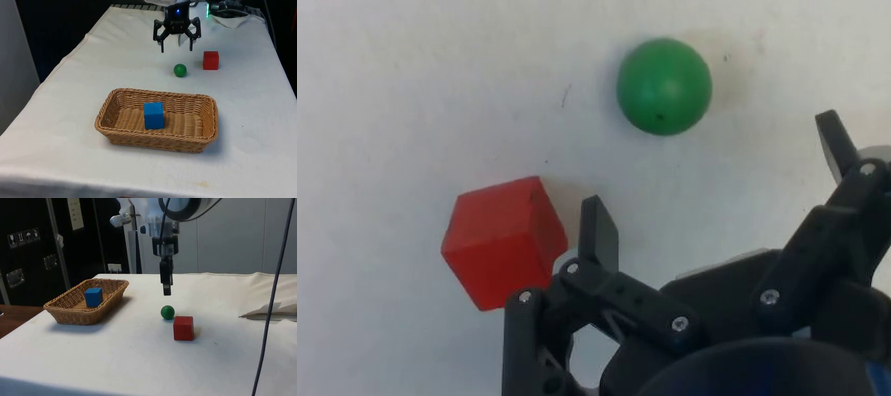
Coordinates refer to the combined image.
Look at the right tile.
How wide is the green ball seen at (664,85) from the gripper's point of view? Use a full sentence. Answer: A grasp on the green ball seen at (664,85) requires a jaw opening of about 4.3 cm.
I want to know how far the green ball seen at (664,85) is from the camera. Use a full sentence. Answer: From the viewpoint of this photo, the green ball seen at (664,85) is 27.9 cm away.
